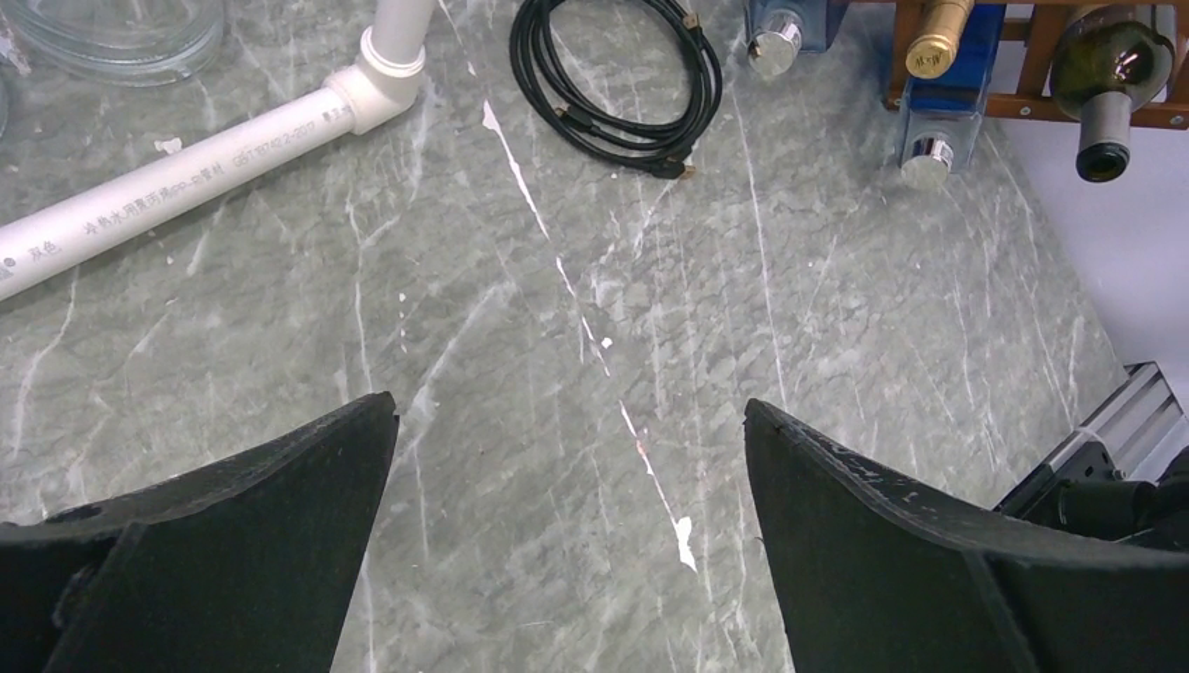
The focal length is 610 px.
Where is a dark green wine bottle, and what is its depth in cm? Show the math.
Pixel: (1112, 59)
Opposite edges: (1053, 62), (1143, 105)
Apparent span = sqrt((1143 - 1053)**2 + (105 - 62)**2) = 100 px
Actual span ~ 7.2 cm
Depth = focal length * actual span / apparent span = 610 * 7.2 / 100 = 43.9 cm
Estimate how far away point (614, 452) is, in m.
0.372
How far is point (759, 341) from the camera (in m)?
0.443
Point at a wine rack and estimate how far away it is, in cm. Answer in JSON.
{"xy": [1038, 31], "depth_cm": 48.7}
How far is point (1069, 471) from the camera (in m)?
0.558
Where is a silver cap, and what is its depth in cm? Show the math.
Pixel: (927, 167)
Opposite edges: (915, 189), (941, 137)
Apparent span = sqrt((941 - 915)**2 + (189 - 137)**2) = 58 px
Actual span ~ 4.4 cm
Depth = focal length * actual span / apparent span = 610 * 4.4 / 58 = 46.3 cm
